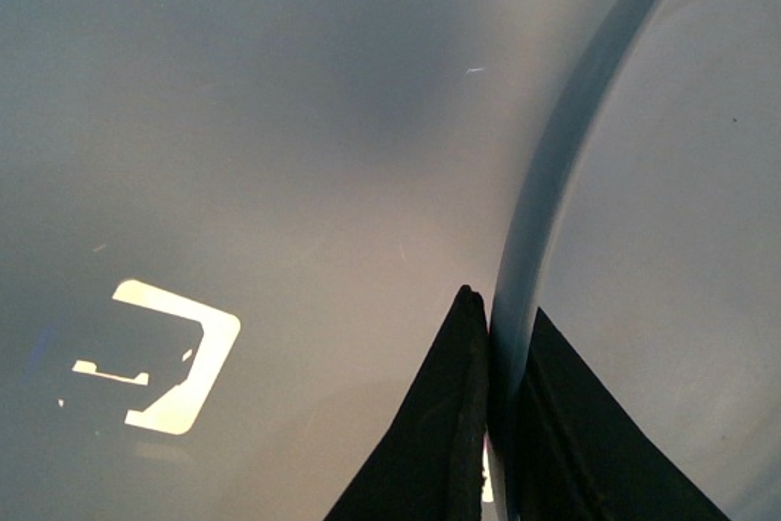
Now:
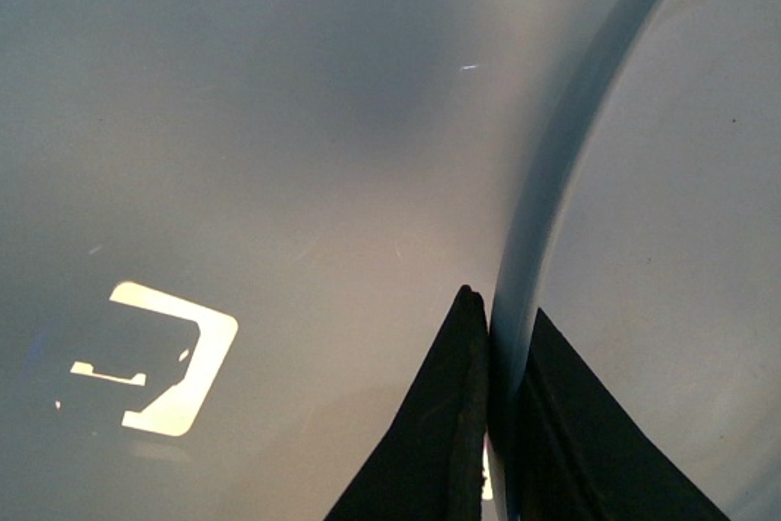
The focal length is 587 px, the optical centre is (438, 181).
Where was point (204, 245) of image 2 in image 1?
[208, 245]
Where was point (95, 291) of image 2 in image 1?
[100, 289]
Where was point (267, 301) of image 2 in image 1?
[270, 301]
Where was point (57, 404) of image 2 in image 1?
[60, 402]
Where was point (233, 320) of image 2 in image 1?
[236, 320]
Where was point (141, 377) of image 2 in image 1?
[144, 377]
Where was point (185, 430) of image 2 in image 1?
[186, 429]
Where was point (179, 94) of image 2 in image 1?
[185, 94]
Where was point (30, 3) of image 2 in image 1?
[37, 2]
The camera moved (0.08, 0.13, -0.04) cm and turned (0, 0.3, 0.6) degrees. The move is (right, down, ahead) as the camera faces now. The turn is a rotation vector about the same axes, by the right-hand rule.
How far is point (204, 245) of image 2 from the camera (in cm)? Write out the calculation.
In image 1: (208, 245)
Lens distortion: small
Corrected for the turn = (208, 245) rotated by (0, -0.3, -0.6) degrees = (205, 248)
Disparity in y = 248 - 245 = 3 px, too small to triangulate
Depth ≈ 30.8 cm
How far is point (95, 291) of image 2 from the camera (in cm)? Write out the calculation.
In image 1: (100, 289)
Lens distortion: small
Corrected for the turn = (100, 289) rotated by (0, -0.3, -0.6) degrees = (97, 293)
Disparity in x = 97 - 95 = 2 px, too small to triangulate
Depth ≈ 28.2 cm
